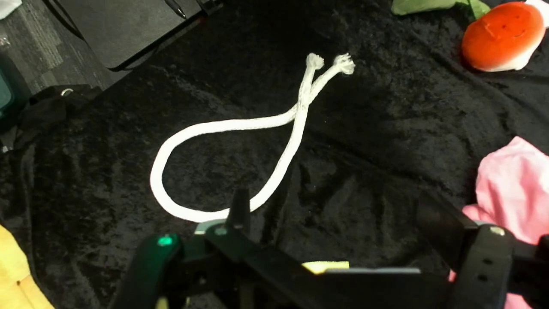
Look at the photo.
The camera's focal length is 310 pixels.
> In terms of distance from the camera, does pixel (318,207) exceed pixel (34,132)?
no
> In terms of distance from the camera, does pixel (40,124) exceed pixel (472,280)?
yes
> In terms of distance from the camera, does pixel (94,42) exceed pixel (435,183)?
yes
